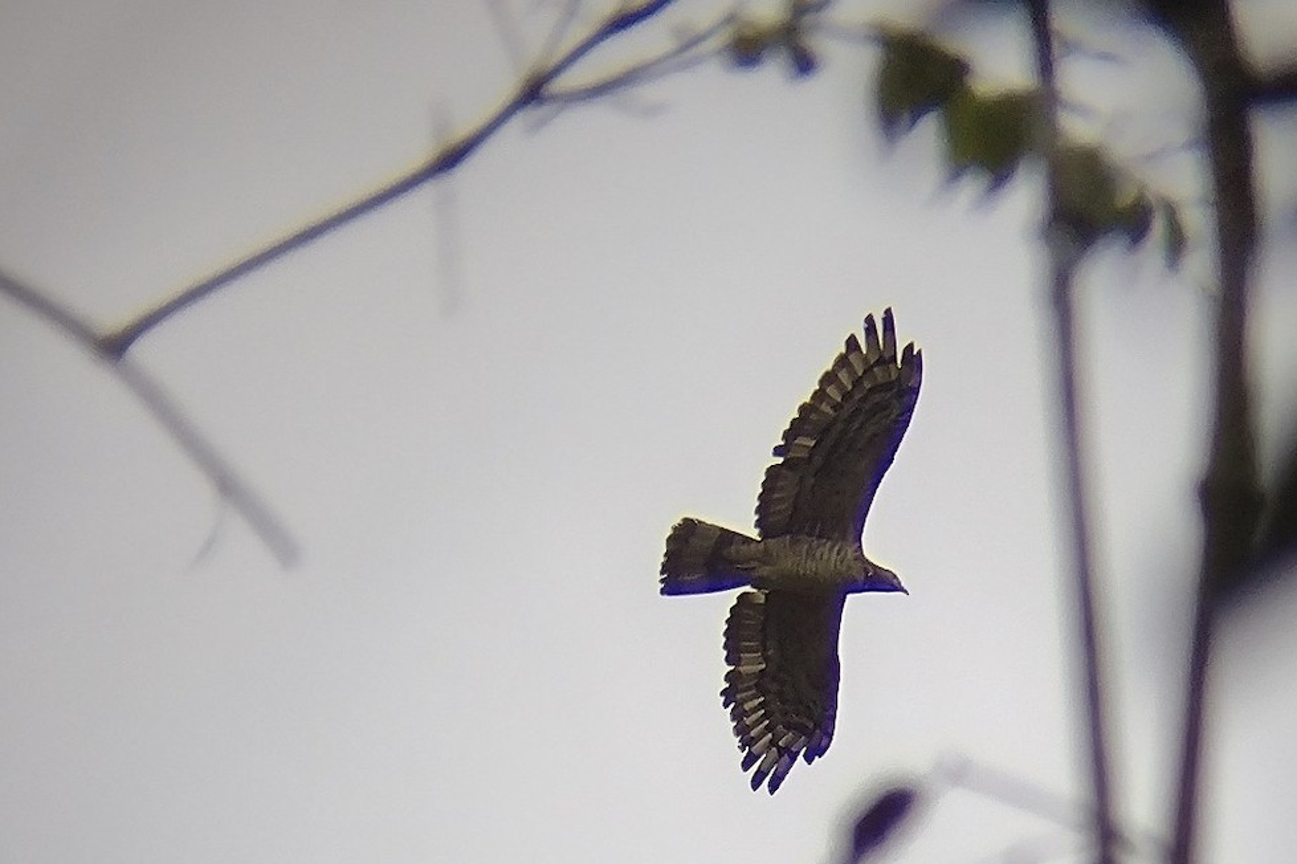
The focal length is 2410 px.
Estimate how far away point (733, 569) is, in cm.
140.0
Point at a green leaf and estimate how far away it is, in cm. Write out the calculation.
Position in the image: (914, 78)
Edges: (884, 135), (933, 40)
Span in the image = sqrt((933 - 884)^2 + (135 - 40)^2) = 107 px
Real span ≈ 6.0 cm
Depth = focal length * real span / span in the image = 2410 * 6.0 / 107 = 135.1 cm
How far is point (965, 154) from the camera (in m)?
1.319
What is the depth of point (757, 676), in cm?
148.0
